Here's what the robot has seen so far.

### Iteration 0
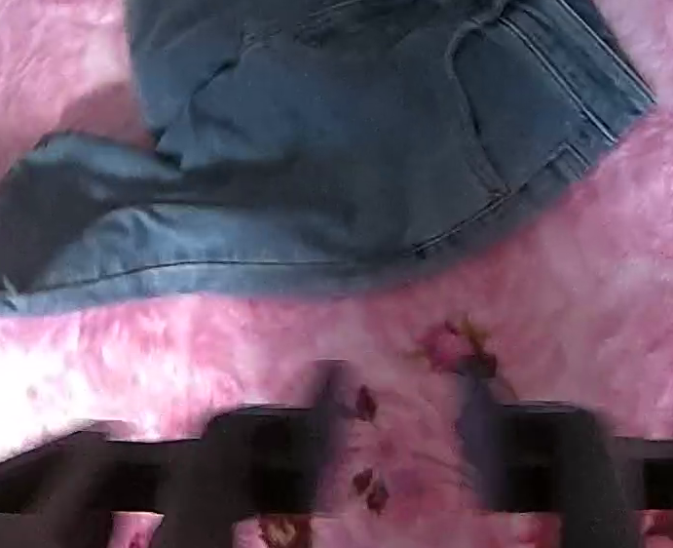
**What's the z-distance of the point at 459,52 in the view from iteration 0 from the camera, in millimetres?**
462 mm

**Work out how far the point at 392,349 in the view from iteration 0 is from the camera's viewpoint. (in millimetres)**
452 mm


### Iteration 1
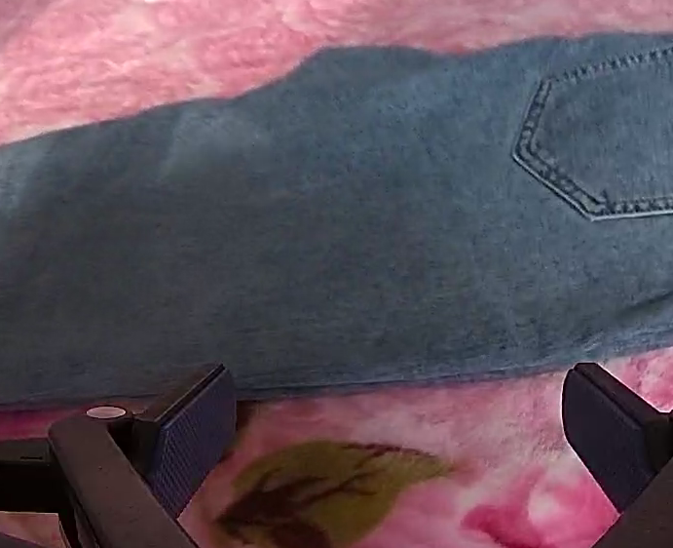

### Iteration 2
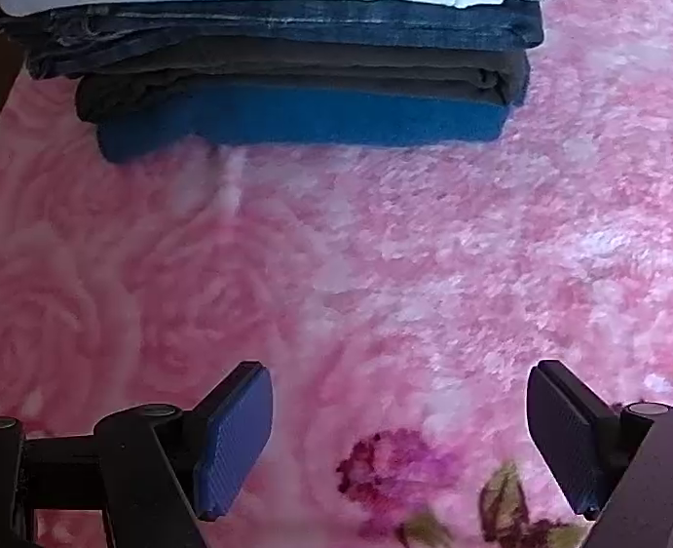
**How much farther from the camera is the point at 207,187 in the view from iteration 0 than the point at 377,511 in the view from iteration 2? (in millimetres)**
162 mm

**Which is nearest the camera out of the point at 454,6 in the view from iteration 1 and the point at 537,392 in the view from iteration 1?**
the point at 537,392 in the view from iteration 1

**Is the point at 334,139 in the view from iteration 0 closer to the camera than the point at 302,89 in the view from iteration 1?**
no

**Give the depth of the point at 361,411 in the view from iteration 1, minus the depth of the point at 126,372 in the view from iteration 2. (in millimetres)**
-119 mm

